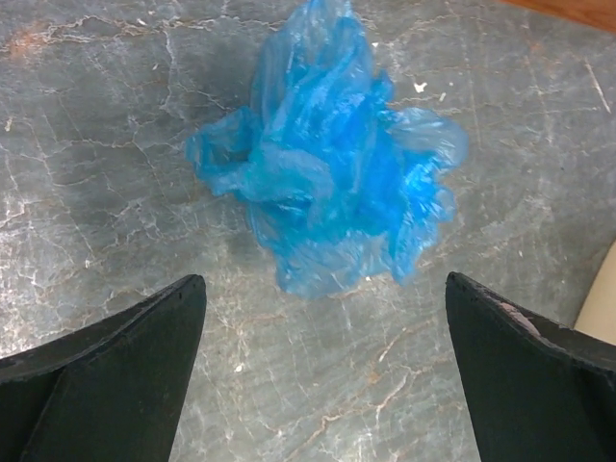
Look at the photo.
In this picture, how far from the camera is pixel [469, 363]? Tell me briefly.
The range from the camera to pixel [469, 363] is 12.0 centimeters.
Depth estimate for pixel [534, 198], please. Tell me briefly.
Pixel [534, 198] sits 36.7 centimeters from the camera.
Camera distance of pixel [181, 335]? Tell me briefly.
Along the camera's viewing axis, pixel [181, 335] is 12.5 centimeters out.
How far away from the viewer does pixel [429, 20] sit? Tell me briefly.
The range from the camera to pixel [429, 20] is 29.0 centimeters.
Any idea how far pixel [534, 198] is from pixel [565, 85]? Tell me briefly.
The Euclidean distance from pixel [534, 198] to pixel [565, 85] measures 10.9 centimeters.
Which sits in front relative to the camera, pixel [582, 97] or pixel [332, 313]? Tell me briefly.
Measured from the camera, the closer of pixel [582, 97] and pixel [332, 313] is pixel [332, 313].
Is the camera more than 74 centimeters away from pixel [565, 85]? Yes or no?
no
